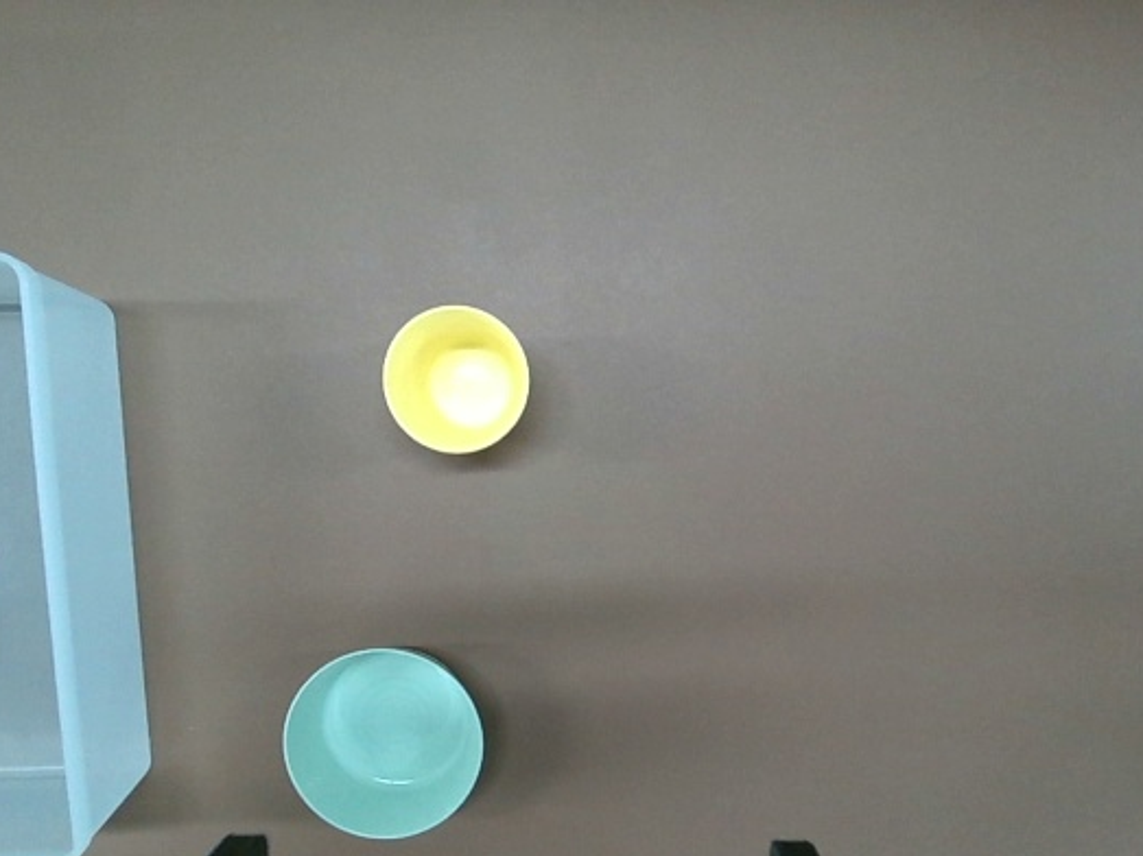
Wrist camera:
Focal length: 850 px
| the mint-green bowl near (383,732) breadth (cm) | 12.0 |
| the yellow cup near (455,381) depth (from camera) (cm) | 51.9 |
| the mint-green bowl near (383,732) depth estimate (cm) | 55.6 |
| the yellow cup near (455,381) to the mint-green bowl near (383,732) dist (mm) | 233 |
